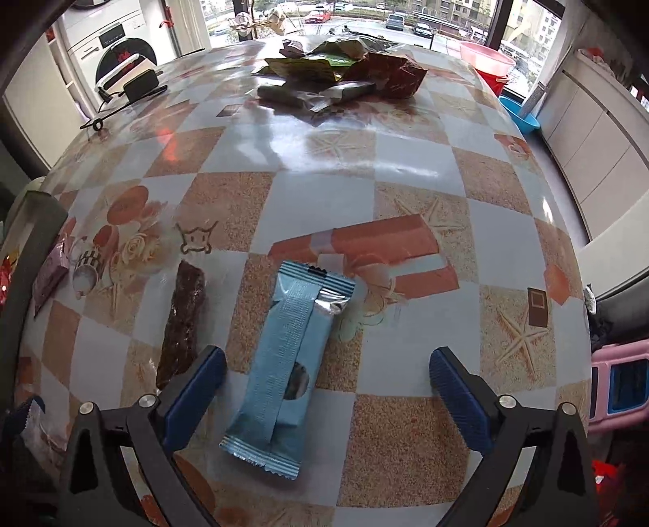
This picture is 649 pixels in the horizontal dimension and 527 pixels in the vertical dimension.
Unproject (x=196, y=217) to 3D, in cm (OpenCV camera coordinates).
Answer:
(-8.4, -3.9, 14.2)

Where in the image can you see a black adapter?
(140, 85)

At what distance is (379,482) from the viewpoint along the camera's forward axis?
0.086m

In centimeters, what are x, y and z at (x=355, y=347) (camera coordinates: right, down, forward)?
(1.3, 3.3, 11.3)

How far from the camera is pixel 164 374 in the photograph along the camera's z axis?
100 millimetres

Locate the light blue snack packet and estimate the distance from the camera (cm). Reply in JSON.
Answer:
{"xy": [292, 345], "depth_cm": 10.0}

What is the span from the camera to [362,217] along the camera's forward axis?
14.0 cm

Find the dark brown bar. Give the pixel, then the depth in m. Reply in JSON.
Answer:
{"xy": [183, 324], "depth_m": 0.106}

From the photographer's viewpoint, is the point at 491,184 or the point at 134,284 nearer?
the point at 134,284

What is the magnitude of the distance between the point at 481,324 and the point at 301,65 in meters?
0.271

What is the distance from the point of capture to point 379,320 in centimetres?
11.8

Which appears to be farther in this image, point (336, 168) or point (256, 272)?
point (336, 168)

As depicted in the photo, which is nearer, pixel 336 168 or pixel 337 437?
pixel 337 437

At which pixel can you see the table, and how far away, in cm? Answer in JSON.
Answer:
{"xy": [406, 170], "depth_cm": 15.6}

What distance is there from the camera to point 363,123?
7.03 inches

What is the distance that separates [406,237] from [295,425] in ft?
0.363

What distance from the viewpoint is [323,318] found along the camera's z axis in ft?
0.348

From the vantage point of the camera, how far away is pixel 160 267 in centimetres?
12.9

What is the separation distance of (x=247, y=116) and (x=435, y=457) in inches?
11.20

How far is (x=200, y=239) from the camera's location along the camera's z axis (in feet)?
0.444

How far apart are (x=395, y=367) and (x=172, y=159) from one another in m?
0.227
